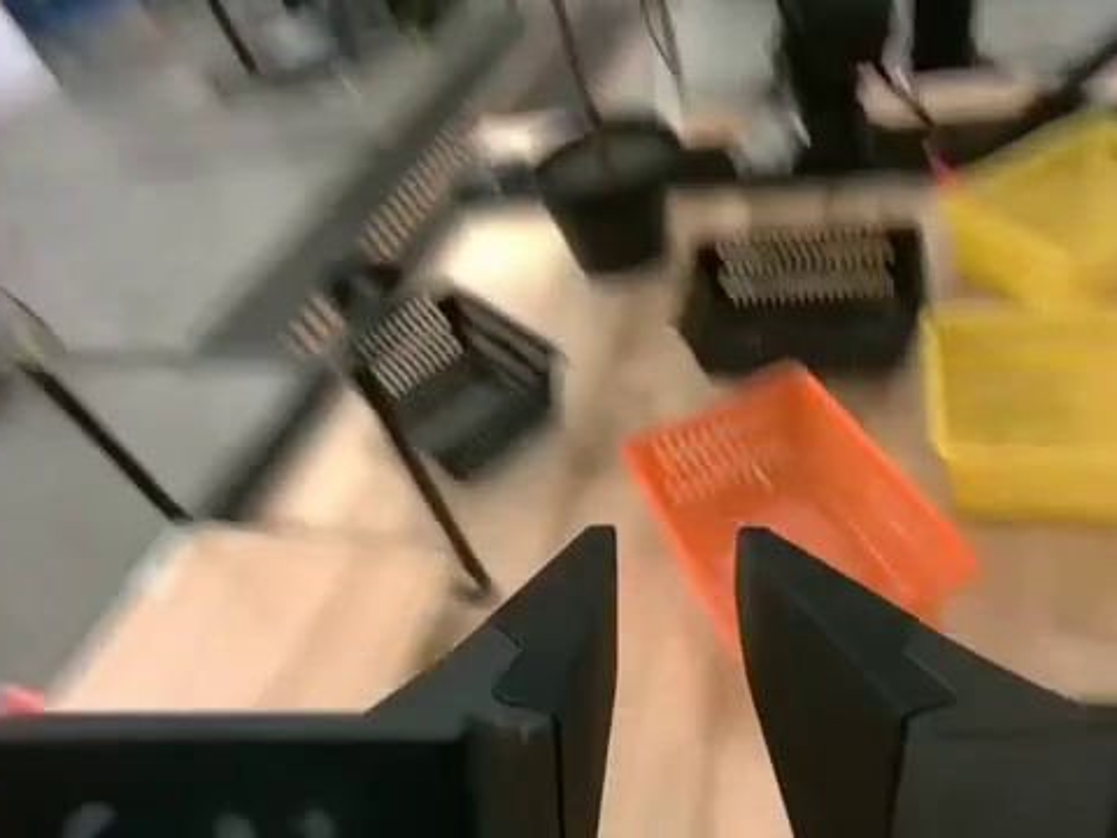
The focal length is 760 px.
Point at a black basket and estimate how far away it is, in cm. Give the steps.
Pixel: (776, 306)
Endpoints: (687, 300), (922, 300)
Apparent span = 922 - 687 = 235 px
Physical span: about 14.5 cm
Depth = focal length * physical span / apparent span = 760 * 14.5 / 235 = 46.9 cm
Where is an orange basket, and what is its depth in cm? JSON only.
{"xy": [771, 462], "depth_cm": 44.1}
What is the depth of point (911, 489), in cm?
35.0
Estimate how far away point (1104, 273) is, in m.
0.464
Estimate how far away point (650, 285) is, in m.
0.575
